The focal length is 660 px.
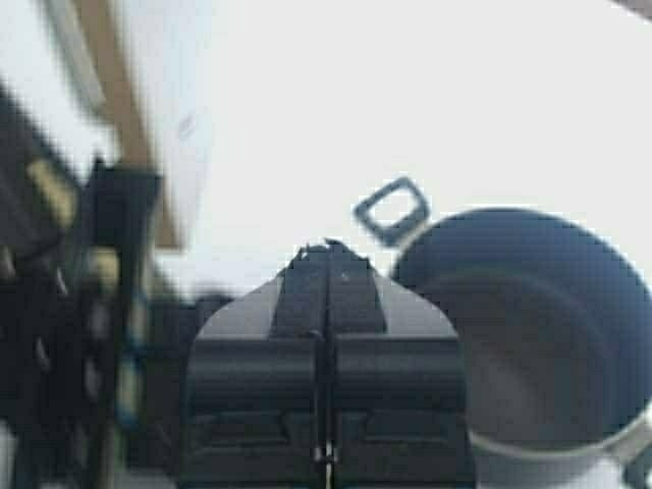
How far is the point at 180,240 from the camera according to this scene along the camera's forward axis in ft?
2.084

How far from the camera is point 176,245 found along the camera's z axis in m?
0.632

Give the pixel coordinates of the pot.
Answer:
(530, 326)

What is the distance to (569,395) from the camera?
565 millimetres

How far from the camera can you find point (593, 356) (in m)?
0.592

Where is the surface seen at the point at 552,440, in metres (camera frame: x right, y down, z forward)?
(0.165, 0.177, 0.544)

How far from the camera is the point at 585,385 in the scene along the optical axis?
57.3 centimetres

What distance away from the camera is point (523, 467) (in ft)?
1.561

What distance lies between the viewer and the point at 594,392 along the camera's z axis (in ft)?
1.871

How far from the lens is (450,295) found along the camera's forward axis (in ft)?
2.023

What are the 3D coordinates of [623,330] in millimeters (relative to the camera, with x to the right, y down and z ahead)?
(239, 91, 578)
